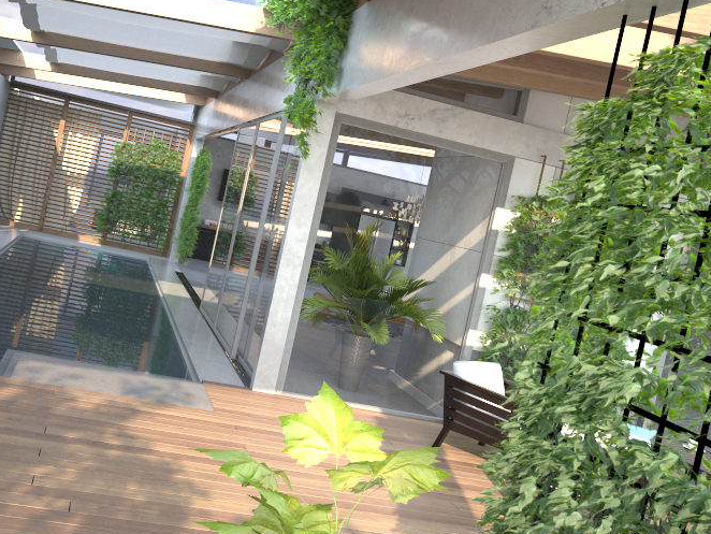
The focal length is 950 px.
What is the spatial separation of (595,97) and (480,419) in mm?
3183

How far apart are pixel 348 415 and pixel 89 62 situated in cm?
1604

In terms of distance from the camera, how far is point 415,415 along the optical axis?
30.1ft

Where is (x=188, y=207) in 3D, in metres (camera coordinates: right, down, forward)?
(-3.54, -1.25, 20.06)

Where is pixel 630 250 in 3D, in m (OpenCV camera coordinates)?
(0.91, -0.05, 3.17)

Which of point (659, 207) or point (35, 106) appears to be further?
point (35, 106)

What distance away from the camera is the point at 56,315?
10932 millimetres

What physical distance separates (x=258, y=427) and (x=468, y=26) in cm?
372

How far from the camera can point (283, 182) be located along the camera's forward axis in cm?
989

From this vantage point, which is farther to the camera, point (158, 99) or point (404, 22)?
point (158, 99)

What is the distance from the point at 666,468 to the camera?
9.15ft

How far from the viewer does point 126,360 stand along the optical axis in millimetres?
9253

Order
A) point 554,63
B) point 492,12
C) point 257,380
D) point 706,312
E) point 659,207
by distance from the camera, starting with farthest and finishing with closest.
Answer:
point 257,380 > point 554,63 > point 492,12 > point 659,207 > point 706,312

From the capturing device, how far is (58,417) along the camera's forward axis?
6.39 m

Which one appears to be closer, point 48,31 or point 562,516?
point 562,516

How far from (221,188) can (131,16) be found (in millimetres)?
12989

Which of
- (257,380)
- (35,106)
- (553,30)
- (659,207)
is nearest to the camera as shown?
(659,207)

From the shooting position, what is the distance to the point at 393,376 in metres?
9.11

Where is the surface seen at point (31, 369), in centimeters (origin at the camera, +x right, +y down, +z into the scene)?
(-261, 82, 763)

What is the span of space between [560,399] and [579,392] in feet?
0.23

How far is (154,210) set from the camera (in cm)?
2137

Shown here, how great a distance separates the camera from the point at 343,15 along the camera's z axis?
26.4 feet

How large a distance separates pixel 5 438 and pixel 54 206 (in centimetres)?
1677
